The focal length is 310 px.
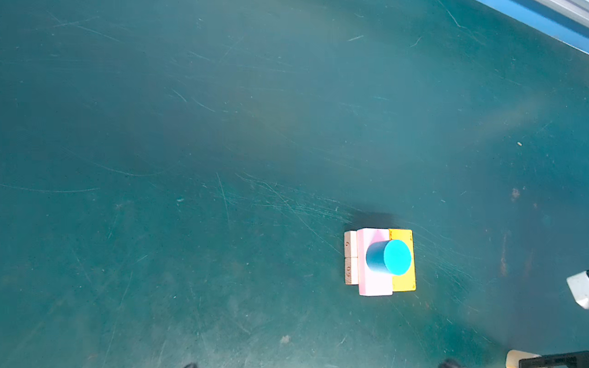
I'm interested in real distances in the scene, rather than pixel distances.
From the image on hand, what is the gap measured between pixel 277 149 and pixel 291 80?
0.077m

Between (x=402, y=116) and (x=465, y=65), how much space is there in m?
0.150

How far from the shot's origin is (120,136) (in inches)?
10.82

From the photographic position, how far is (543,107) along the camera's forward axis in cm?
47.3

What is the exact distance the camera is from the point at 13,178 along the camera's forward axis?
0.246m

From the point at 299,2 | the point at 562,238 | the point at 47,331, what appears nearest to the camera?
the point at 47,331

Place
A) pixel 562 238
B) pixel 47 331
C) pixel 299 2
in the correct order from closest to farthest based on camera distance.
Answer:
pixel 47 331, pixel 299 2, pixel 562 238

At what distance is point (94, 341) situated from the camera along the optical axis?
9.35 inches

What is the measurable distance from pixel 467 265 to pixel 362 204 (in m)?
0.159

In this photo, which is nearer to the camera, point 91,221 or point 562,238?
point 91,221

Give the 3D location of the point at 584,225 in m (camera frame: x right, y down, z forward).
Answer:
(0.457, 0.061, 0.445)

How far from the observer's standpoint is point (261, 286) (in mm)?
281

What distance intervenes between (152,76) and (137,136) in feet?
0.183

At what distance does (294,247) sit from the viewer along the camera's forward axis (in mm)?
299

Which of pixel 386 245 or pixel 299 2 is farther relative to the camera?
pixel 299 2

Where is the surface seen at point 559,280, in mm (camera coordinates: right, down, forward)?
(378, 128, 403)

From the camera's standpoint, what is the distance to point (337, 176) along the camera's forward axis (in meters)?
0.331

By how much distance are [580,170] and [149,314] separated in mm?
639

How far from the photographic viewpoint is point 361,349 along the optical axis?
29.6 centimetres

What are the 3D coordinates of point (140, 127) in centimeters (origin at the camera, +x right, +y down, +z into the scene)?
(-13.3, -4.5, 28.2)

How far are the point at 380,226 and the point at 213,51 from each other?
0.799 ft

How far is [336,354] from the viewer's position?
28.8cm
